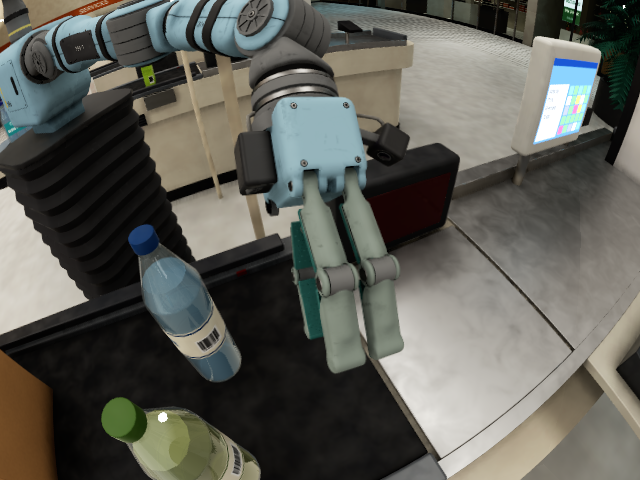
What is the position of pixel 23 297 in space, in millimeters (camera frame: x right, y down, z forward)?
(-2141, 415, 1694)

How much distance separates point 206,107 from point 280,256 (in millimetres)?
1766

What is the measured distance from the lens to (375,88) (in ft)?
8.062

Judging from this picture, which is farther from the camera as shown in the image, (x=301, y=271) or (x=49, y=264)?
(x=49, y=264)

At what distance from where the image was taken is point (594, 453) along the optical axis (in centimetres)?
89.0

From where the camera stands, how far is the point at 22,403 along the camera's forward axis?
0.350m

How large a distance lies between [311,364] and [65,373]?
498mm

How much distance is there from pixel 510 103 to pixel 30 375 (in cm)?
481.1

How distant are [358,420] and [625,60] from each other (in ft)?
17.397

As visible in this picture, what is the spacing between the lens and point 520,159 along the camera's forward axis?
0.793m

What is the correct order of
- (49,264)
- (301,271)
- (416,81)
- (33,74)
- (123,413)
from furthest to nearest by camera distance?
(416,81) > (49,264) > (33,74) > (301,271) > (123,413)

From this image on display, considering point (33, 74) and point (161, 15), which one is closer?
point (161, 15)

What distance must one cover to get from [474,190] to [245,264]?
2.026 feet

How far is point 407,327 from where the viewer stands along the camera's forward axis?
553 millimetres

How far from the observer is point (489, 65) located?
5015mm

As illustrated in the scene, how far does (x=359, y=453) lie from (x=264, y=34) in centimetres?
50.2

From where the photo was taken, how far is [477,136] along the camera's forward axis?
2.855 meters

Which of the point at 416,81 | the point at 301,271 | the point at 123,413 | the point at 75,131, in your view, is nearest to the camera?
the point at 123,413

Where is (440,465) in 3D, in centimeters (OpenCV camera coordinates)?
(17.4, 32.5, 37.9)

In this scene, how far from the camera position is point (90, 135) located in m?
0.606

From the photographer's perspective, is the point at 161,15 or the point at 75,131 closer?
the point at 161,15

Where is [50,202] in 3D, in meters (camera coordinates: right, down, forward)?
(-0.599, -0.083, 0.564)

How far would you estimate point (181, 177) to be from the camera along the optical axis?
7.404 ft
